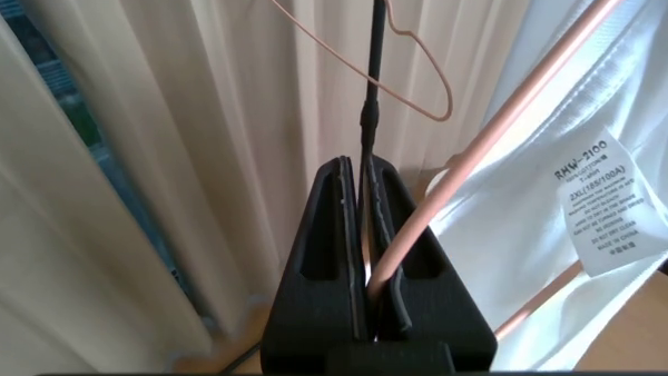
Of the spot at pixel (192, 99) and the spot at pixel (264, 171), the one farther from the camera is the spot at pixel (264, 171).
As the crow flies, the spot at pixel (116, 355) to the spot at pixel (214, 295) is 290 millimetres.
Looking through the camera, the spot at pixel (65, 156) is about 588 millimetres away.
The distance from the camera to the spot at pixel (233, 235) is 1093 millimetres.
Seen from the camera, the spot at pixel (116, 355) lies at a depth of 954 millimetres.
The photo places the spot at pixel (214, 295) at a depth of 1102 millimetres.
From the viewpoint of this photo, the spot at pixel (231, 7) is 630 millimetres away.
